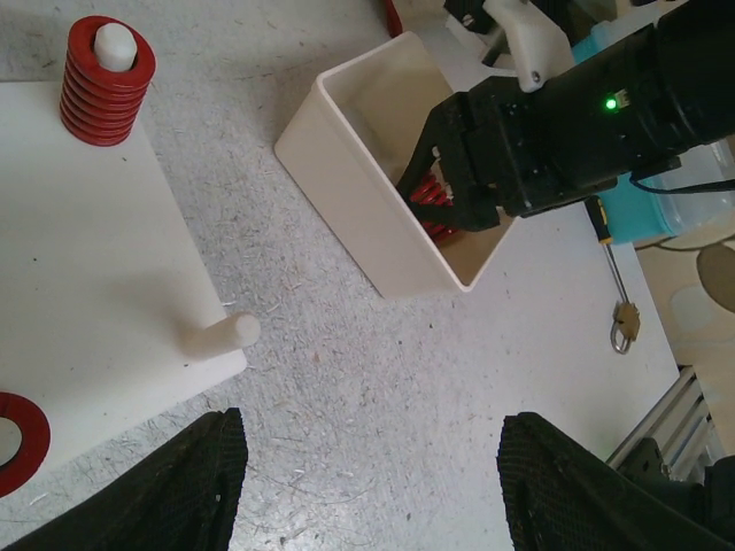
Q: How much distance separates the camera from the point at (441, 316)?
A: Estimated at 348 mm.
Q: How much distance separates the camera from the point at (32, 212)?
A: Estimated at 186 mm.
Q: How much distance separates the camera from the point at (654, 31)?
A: Estimated at 155 mm.
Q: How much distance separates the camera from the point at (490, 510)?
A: Estimated at 329 mm.
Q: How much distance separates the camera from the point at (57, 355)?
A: Estimated at 179 mm.
